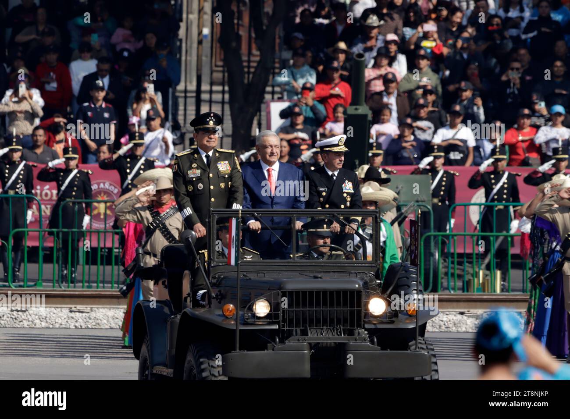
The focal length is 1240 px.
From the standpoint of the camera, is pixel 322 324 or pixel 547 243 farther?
pixel 547 243

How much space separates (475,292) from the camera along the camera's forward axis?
46.9 ft

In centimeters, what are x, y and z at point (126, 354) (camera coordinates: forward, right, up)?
(1215, -155, -143)

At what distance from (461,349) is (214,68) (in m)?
12.9

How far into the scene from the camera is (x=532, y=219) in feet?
40.6

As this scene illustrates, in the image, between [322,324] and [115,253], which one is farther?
[115,253]

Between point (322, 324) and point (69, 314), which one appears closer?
point (322, 324)

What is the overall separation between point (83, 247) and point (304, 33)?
23.1 ft

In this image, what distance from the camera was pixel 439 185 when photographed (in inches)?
655

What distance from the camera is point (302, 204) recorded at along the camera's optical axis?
9984 mm

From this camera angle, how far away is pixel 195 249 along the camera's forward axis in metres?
8.66

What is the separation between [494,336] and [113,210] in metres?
11.6

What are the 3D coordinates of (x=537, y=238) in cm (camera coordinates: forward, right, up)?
(1240, 253, -29)

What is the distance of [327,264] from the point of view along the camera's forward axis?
8492mm

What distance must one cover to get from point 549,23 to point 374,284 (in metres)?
13.2

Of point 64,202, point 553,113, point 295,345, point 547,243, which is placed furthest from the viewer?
point 553,113

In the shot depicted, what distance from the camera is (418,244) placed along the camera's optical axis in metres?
8.16

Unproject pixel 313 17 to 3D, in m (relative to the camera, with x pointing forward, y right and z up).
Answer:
(20.42, 0.47, 3.17)

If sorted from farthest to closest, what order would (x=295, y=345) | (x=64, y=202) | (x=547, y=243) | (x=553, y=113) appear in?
(x=553, y=113), (x=64, y=202), (x=547, y=243), (x=295, y=345)

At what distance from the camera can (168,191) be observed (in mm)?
11969

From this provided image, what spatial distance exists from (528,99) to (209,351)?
12712 mm

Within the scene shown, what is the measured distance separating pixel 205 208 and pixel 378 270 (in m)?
2.07

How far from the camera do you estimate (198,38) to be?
20281 millimetres
